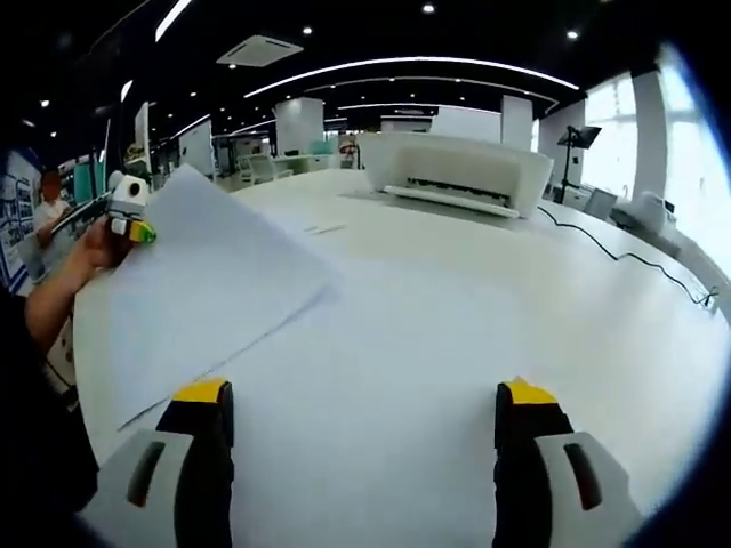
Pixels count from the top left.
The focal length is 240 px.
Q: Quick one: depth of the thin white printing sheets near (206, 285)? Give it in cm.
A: 20.0 centimetres
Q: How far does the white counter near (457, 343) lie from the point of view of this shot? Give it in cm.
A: 14.6 centimetres
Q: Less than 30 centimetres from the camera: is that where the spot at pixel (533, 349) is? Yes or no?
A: Yes
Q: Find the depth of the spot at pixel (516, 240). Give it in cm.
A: 31.3 centimetres
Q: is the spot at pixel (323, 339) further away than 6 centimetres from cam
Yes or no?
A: Yes
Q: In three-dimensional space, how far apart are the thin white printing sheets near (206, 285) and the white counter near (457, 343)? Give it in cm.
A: 22.7 centimetres
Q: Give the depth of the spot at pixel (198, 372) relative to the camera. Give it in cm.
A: 11.6 centimetres
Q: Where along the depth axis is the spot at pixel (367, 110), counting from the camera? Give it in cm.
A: 506.5 centimetres
